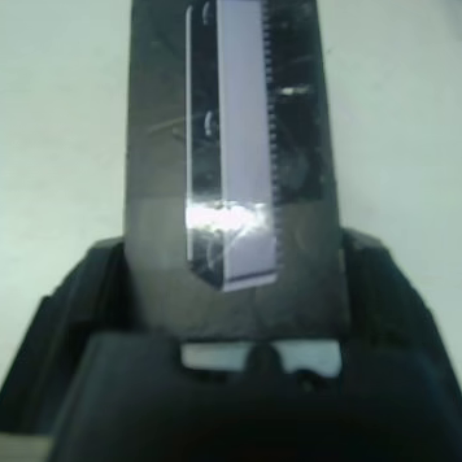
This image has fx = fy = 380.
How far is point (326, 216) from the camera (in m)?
0.096
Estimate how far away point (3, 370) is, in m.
0.142
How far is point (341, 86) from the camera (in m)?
0.221
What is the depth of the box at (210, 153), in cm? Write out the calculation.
Physical size: about 5.4 cm
Opposite edges: (127, 161), (329, 144)
Size in the image = sqrt((329 - 127)^2 + (161 - 144)^2) = 203 px
Depth = focal length * physical size / size in the image = 380 * 5.4 / 203 = 10.1 cm
